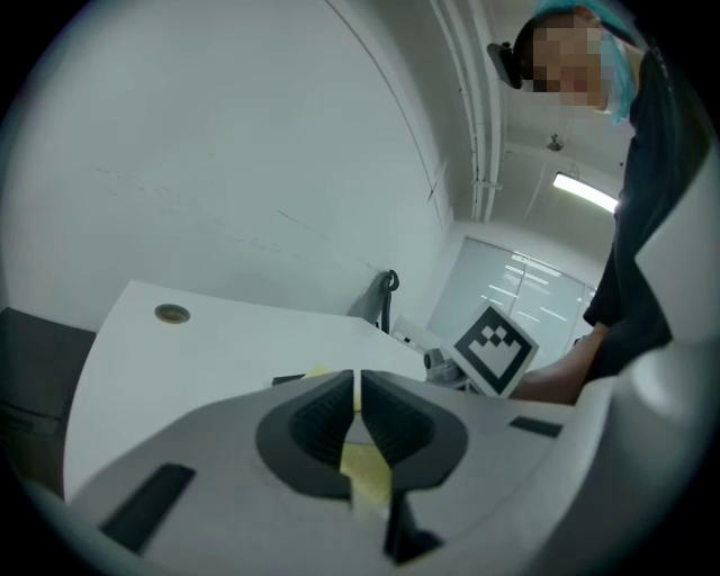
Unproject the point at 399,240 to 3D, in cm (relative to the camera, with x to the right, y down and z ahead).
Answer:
(35.6, -42.6, 145.6)

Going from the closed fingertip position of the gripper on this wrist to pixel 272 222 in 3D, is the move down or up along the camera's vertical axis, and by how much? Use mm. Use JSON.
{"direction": "up", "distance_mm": 322}

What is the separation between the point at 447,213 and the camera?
225.0 centimetres

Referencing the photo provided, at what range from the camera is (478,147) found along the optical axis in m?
1.260

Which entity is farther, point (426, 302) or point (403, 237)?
point (426, 302)

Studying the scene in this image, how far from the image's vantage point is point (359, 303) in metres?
1.333

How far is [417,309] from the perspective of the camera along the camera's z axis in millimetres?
2712

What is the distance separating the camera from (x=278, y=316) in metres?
0.446

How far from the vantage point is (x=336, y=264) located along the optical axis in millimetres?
991

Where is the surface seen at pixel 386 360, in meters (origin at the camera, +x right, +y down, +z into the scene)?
(0.082, 0.225, 0.498)

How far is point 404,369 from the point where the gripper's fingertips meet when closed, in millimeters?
446

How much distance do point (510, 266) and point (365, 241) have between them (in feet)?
8.249

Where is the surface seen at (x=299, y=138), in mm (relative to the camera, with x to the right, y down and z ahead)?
(-246, -613, 543)

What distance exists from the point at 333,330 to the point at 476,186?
8.212 feet

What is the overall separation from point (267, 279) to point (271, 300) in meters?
0.113

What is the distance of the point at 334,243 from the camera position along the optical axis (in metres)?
0.918

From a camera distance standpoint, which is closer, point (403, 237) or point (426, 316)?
point (403, 237)

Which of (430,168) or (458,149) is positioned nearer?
(430,168)

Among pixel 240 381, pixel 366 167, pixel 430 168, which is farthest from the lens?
pixel 430 168

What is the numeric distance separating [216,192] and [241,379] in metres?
0.594

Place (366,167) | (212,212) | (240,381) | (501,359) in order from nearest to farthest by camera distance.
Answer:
(501,359) < (240,381) < (212,212) < (366,167)

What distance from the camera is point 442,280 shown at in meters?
2.620

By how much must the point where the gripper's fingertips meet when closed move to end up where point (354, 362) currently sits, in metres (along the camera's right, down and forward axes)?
(-0.020, 0.132, 0.289)

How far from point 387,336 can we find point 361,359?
358mm

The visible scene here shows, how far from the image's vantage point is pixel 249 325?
1.084 ft

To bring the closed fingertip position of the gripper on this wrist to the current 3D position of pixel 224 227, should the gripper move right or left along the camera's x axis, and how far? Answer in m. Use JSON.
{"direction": "left", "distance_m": 0.487}

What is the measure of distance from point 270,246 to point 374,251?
2.456ft
